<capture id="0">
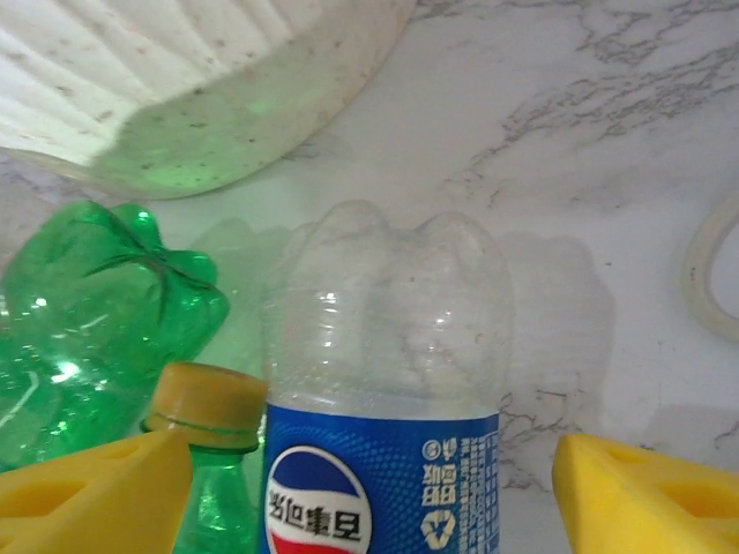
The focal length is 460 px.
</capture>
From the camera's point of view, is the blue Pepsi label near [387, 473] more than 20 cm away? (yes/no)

No.

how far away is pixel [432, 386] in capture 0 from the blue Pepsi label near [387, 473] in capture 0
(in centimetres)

1.8

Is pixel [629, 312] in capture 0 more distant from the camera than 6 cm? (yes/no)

Yes.

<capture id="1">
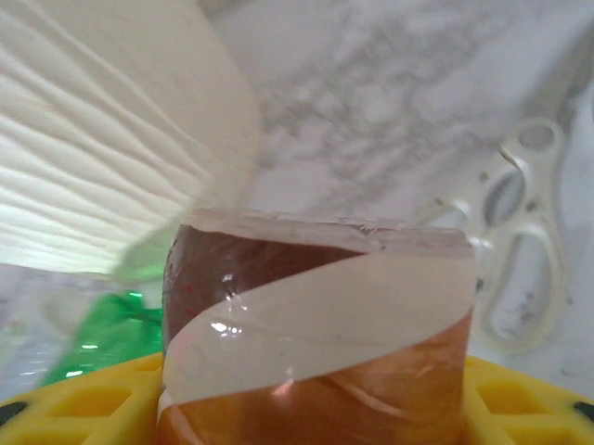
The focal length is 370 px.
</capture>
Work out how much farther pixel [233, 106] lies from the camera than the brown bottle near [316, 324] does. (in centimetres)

19.7

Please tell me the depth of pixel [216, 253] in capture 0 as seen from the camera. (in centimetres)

17.7

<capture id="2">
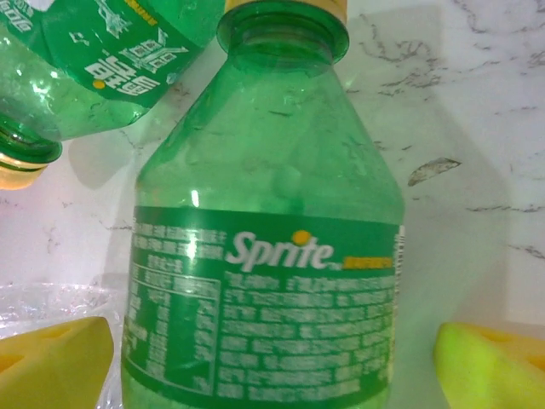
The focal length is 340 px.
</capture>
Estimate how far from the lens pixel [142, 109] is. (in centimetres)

11.4

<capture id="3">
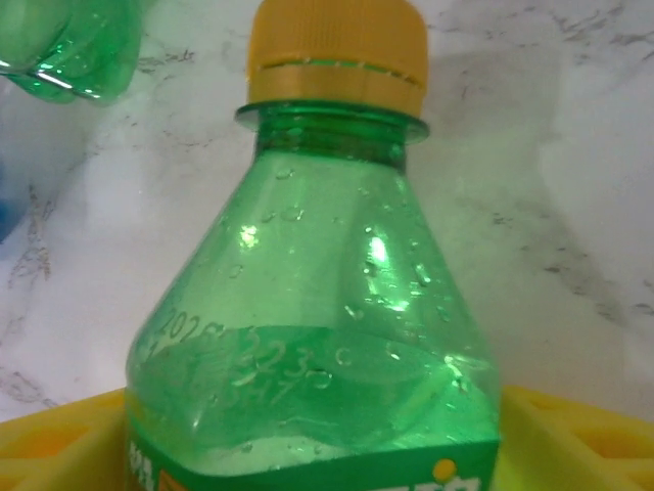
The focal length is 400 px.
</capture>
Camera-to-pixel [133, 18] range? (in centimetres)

11.1

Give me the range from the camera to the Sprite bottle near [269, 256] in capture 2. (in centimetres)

5.8

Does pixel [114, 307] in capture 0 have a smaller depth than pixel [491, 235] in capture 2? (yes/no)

No.

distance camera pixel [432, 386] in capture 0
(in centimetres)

8.8

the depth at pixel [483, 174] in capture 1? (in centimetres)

20.1

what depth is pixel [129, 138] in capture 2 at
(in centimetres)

14.4

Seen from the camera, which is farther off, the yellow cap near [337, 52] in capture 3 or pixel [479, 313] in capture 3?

pixel [479, 313] in capture 3

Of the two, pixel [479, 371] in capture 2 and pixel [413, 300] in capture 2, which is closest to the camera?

pixel [479, 371] in capture 2

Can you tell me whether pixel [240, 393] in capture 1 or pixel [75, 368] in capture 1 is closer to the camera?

pixel [240, 393] in capture 1

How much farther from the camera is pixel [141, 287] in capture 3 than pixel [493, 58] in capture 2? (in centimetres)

3.5

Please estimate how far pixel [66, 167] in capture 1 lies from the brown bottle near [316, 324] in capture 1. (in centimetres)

16.7

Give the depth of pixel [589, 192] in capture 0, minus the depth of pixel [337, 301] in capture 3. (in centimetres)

7.3

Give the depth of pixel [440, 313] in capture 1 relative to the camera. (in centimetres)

5.9

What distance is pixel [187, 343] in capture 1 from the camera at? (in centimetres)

6.2

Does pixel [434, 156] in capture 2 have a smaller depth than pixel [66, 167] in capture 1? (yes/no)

Yes.

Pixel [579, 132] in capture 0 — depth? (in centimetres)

14.4

